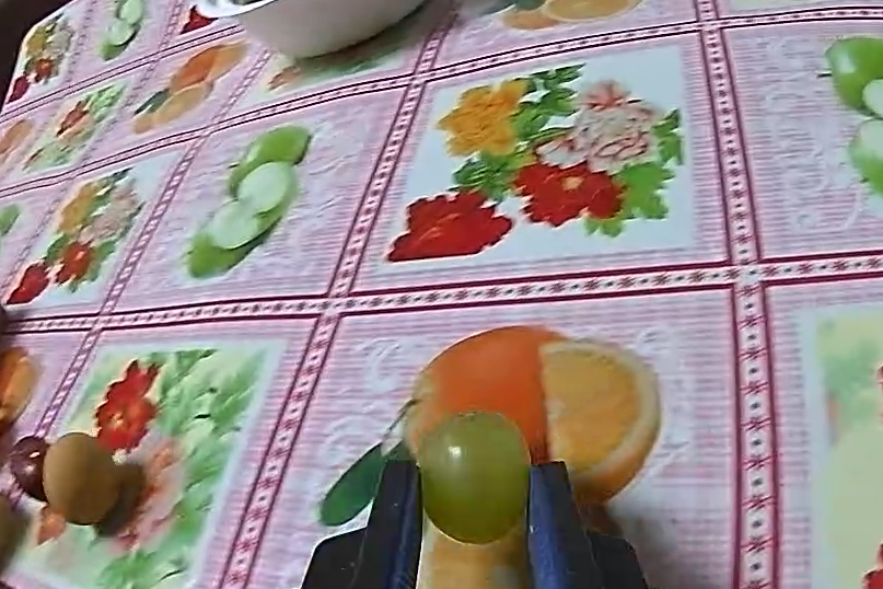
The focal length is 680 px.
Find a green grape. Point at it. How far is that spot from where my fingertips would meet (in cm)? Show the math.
Where the fingertips would meet: pixel (473, 492), depth ~ 12.9 cm
Green grape: pixel (472, 460), depth ~ 11.4 cm
Ahead = object depth - fingertip depth = 11.4 - 12.9 = -1.5 cm
Right of the fingertips ~ 0.0 cm
Down from the fingertips ~ -1.0 cm
Distance = sqrt(ahead**2 + right**2 + down**2) = sqrt((-1.5)**2 + 0.0**2 + (-1.0)**2) = 1.8 cm
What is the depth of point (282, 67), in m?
0.346
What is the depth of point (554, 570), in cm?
8.5
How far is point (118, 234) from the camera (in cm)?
29.4
